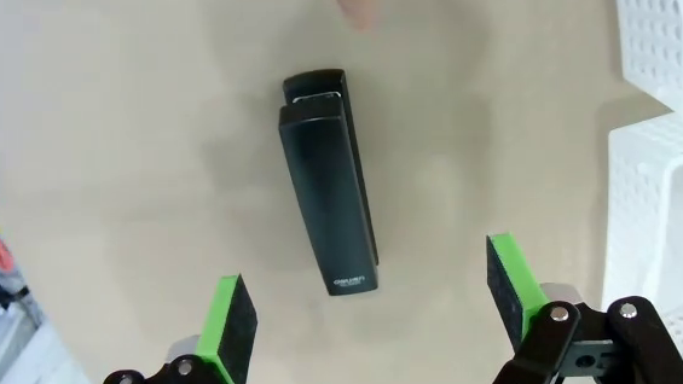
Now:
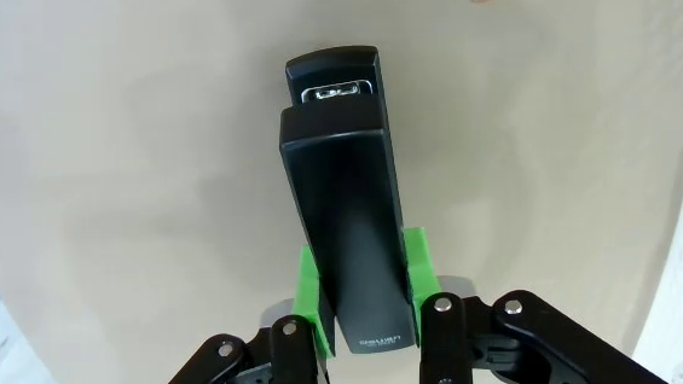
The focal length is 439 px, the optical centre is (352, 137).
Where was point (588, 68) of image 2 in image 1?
[488, 52]
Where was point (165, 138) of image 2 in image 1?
[174, 145]
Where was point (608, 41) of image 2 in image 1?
[503, 28]
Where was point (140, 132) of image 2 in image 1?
[156, 143]
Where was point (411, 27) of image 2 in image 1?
[341, 41]
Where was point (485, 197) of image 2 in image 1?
[423, 165]
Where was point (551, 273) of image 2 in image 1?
[497, 226]
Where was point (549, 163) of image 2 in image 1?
[471, 132]
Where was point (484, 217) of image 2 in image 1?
[425, 182]
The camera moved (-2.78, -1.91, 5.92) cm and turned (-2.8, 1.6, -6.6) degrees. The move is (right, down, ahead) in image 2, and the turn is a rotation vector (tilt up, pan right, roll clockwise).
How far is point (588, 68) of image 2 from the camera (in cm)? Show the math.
In image 1: (488, 52)
Lens distortion: too large to triangulate
Depth ≈ 16.8 cm
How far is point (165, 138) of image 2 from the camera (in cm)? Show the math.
In image 1: (174, 145)
Lens distortion: too large to triangulate
Depth ≈ 17.8 cm
